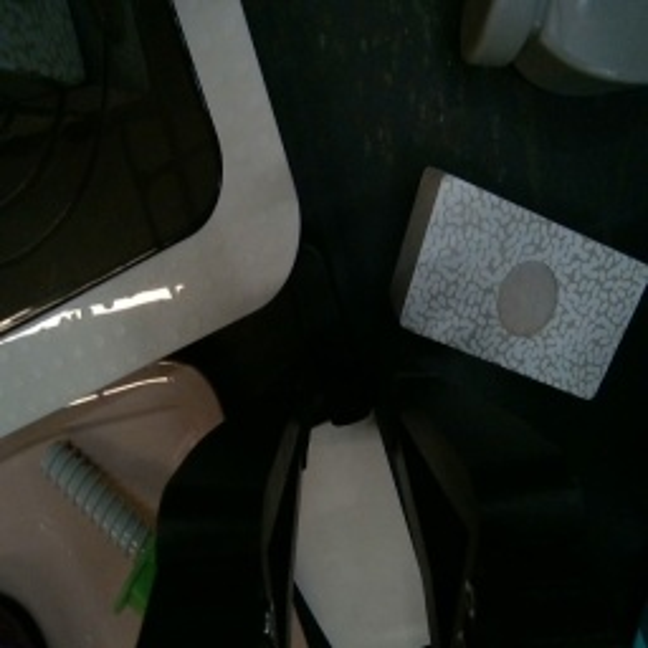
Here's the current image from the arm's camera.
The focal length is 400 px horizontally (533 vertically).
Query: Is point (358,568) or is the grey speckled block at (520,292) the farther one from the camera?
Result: Point (358,568)
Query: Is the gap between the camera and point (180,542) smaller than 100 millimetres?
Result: Yes
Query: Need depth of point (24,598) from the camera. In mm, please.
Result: Roughly 168 millimetres
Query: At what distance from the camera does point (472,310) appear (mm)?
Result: Roughly 128 millimetres
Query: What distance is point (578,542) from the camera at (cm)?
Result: Roughly 7.2 centimetres
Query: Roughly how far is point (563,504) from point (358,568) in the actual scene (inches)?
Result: Roughly 4.9 inches
